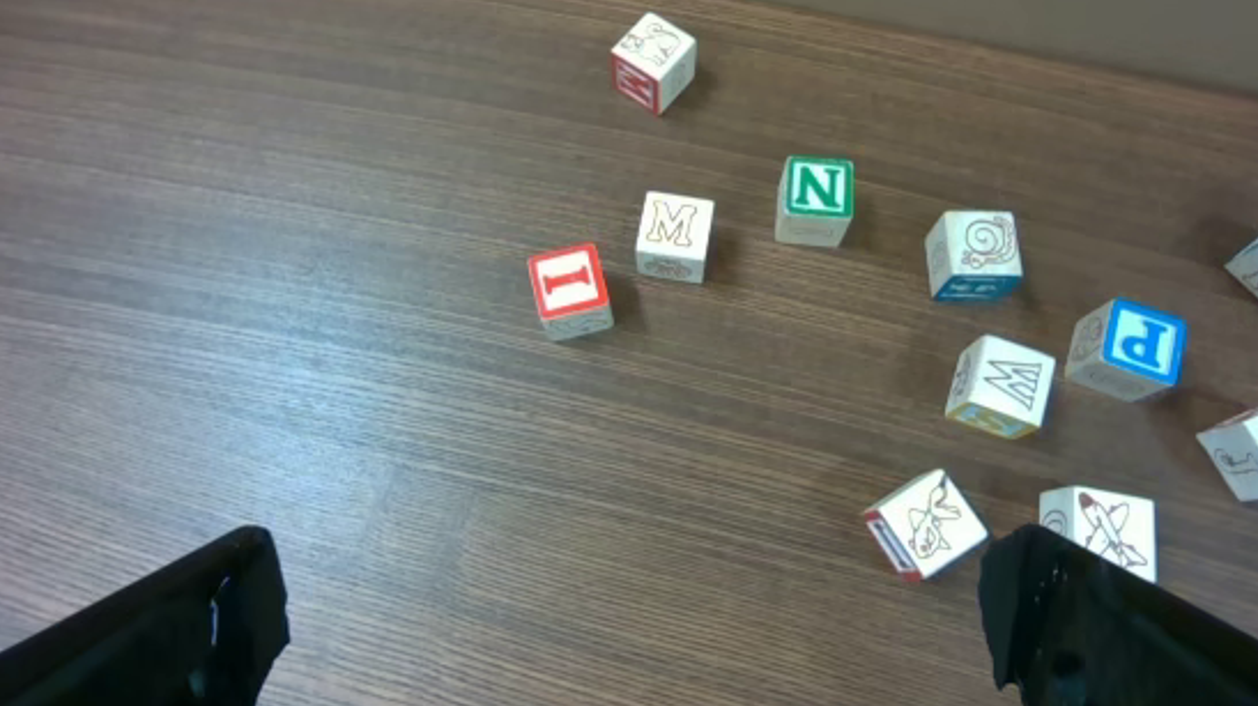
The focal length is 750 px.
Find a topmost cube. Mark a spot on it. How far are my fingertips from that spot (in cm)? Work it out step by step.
Where the fingertips would meet: at (640, 566), depth: about 9.5 cm
Topmost cube: at (651, 51), depth: about 36.0 cm
Ahead = object depth - fingertip depth = 36.0 - 9.5 = 26.5 cm
Right of the fingertips: about 0.3 cm
Down from the fingertips: about -15.5 cm
Distance = sqrt(ahead^2 + right^2 + down^2) = sqrt(26.5^2 + 0.3^2 + (-15.5)^2) = 30.7 cm
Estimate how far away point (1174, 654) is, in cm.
6.6
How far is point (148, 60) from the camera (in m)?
0.408
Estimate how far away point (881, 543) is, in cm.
29.3
